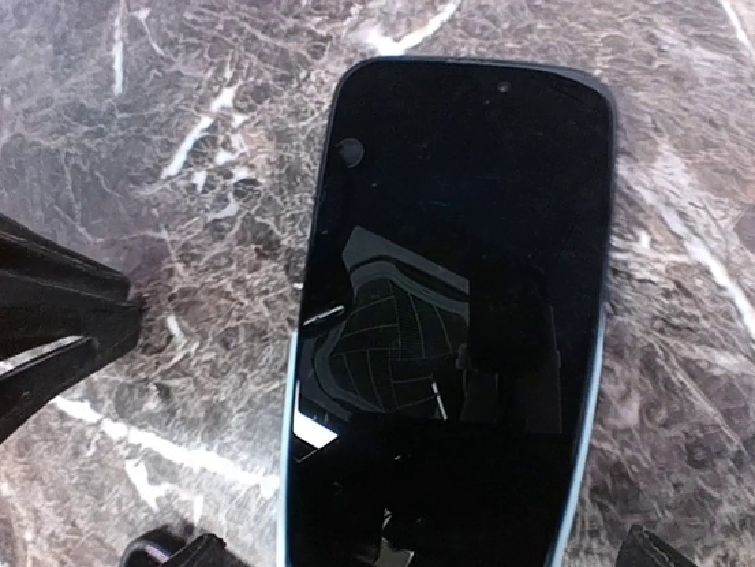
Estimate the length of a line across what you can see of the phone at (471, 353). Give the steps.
Physical span ≈ 7.3 cm
Opposite edges: (294, 336), (599, 366)
Apparent span = √((599 − 294)² + (366 − 336)²) = 306 px
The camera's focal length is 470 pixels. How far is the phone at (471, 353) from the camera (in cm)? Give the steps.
Depth = focal length × physical span ÷ apparent span = 470 × 7.3 ÷ 306 = 11.2 cm
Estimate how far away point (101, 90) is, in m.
0.145
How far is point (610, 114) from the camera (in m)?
0.098
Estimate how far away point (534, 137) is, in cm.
10.1
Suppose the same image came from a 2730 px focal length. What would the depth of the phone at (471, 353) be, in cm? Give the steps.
Depth = focal length × physical span ÷ apparent span = 2730 × 7.3 ÷ 306 = 65.1 cm
